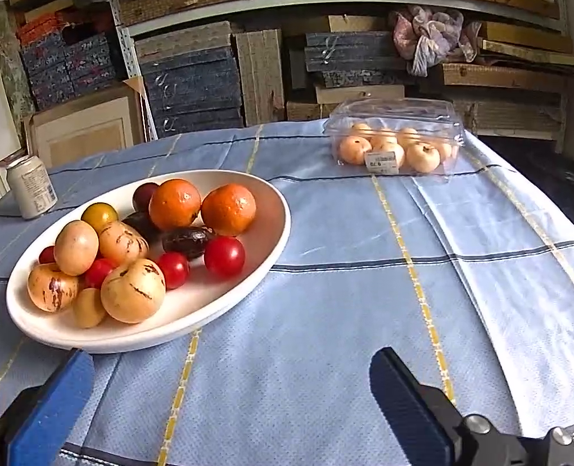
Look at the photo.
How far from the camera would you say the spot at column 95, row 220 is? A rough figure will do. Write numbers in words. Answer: twenty-eight centimetres
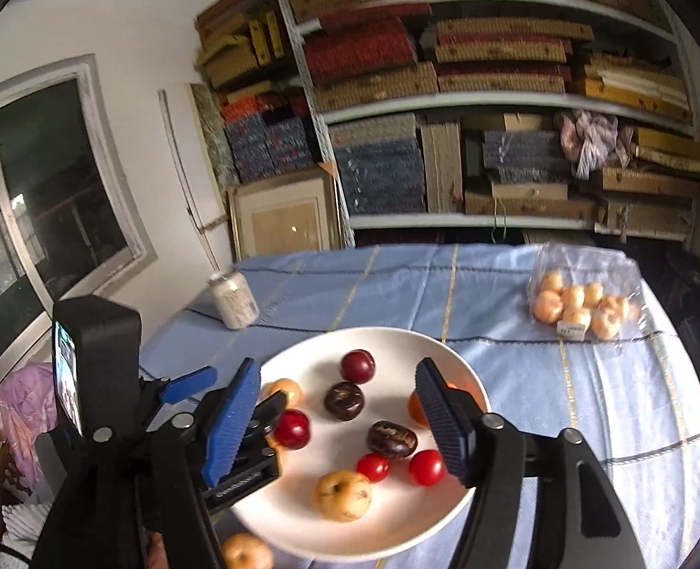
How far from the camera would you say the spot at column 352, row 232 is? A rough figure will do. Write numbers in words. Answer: one hundred forty-five centimetres
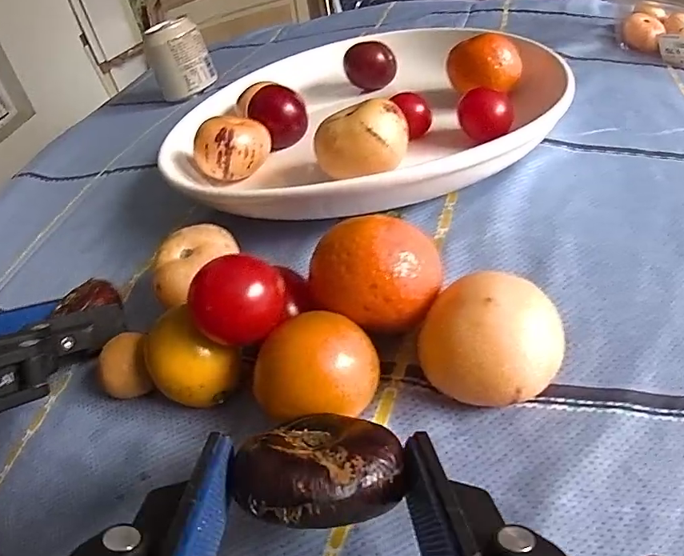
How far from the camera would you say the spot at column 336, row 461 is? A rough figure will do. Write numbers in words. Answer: ten centimetres
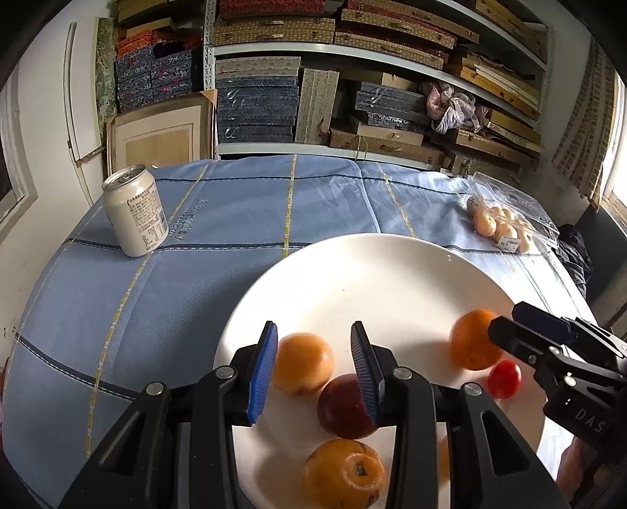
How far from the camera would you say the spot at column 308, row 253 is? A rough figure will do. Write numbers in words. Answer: twenty centimetres
